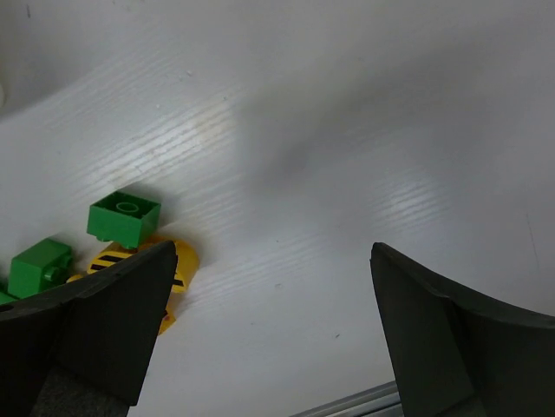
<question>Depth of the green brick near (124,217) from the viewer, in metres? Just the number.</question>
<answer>0.199</answer>
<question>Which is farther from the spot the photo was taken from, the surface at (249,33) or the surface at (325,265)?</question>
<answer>surface at (325,265)</answer>
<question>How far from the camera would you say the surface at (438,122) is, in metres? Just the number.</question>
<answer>0.207</answer>
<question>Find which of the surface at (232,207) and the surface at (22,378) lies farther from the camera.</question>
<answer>surface at (232,207)</answer>
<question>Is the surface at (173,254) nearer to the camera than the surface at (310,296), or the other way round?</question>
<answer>surface at (173,254)</answer>
